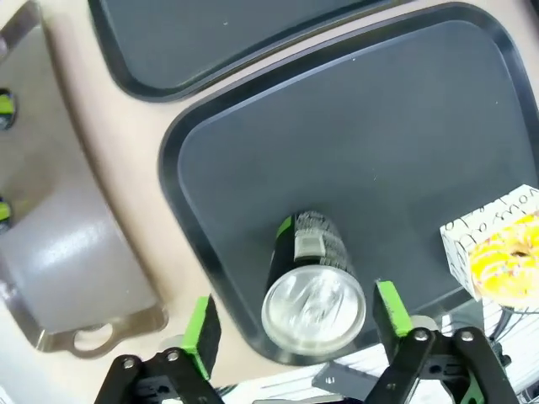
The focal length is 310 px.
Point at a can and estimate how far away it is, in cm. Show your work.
Position in the image: (315, 305)
Edge pixels: (270, 275), (363, 293)
Span in pixels = sqrt((363 - 270)**2 + (293 - 275)**2) = 95 px
Real span ~ 4.8 cm
Depth = focal length * real span / span in pixels = 310 * 4.8 / 95 = 15.7 cm
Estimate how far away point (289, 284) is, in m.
0.14
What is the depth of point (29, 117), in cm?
25.1
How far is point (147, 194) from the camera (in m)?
0.26
